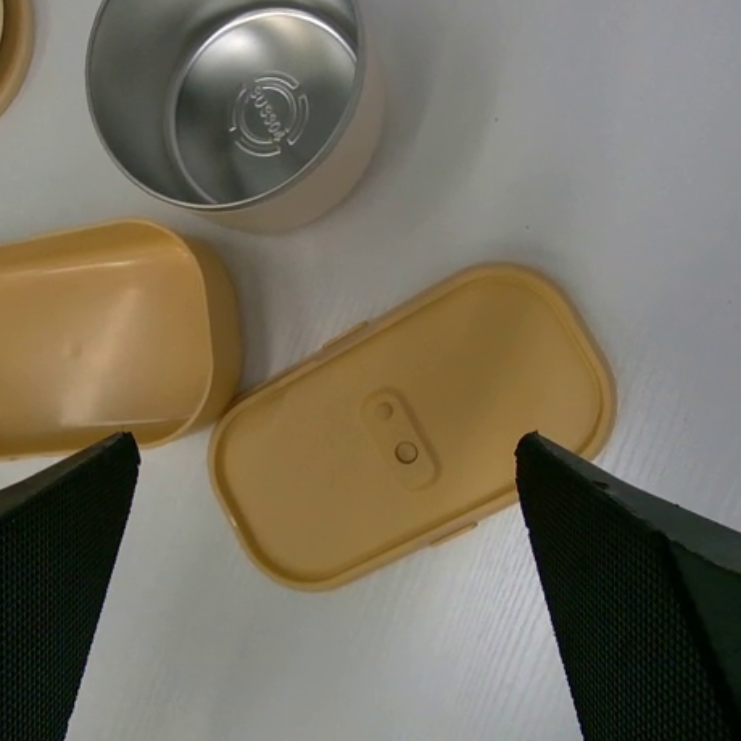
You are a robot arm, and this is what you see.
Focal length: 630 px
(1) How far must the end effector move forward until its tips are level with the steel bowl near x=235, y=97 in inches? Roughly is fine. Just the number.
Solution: 8
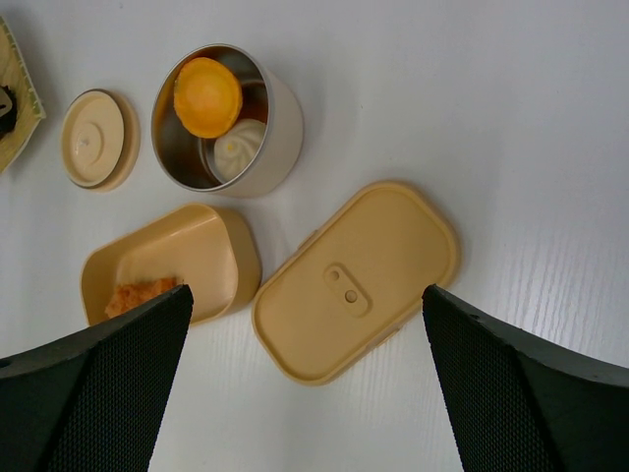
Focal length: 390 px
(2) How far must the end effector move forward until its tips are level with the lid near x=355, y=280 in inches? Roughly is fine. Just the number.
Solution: 4
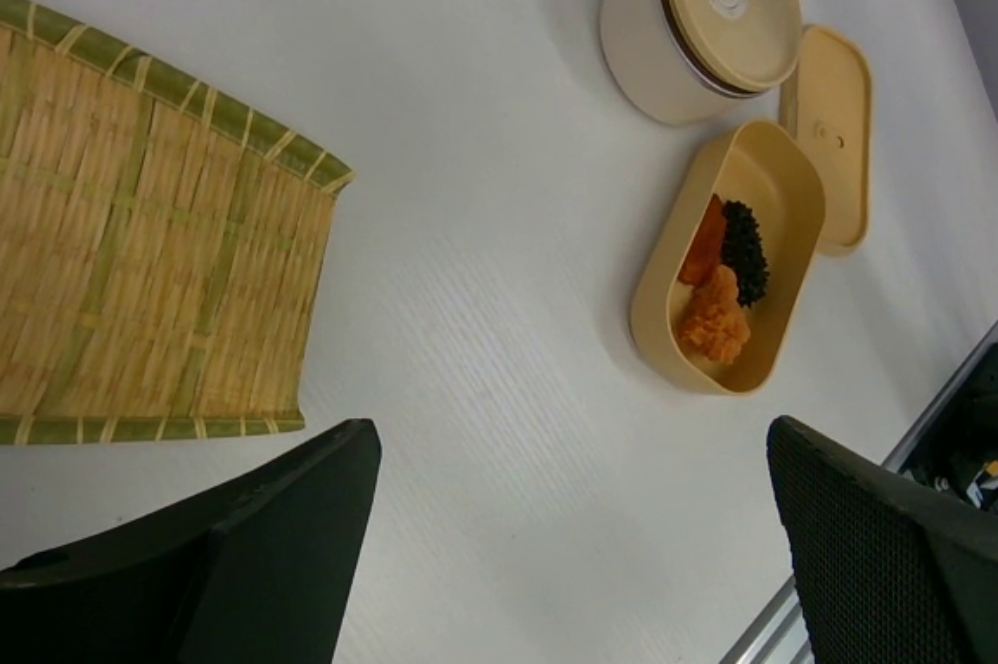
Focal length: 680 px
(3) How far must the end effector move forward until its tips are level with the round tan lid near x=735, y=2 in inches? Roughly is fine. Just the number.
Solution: 14
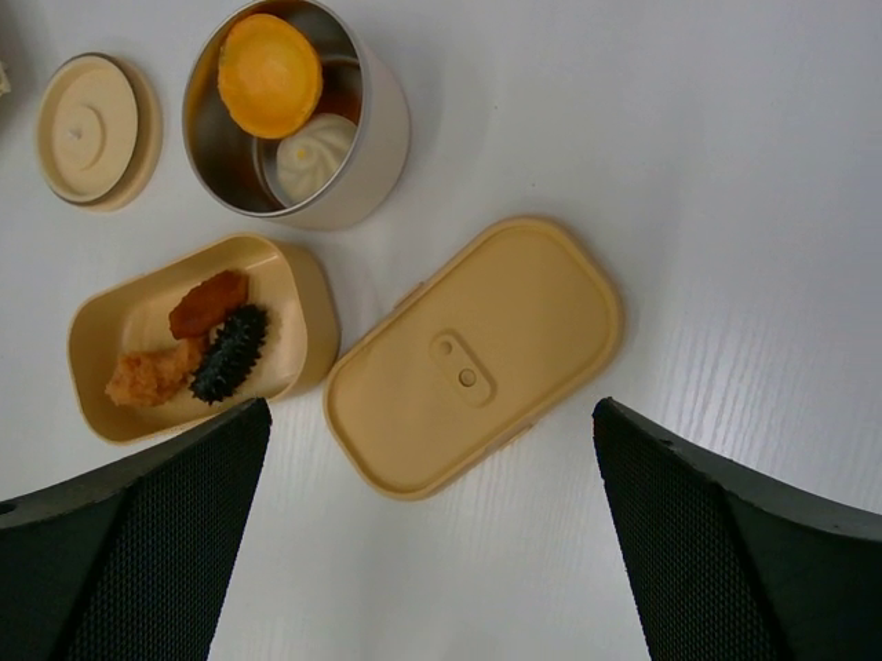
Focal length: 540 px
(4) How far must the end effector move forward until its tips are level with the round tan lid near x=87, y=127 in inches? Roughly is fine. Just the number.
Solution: 11
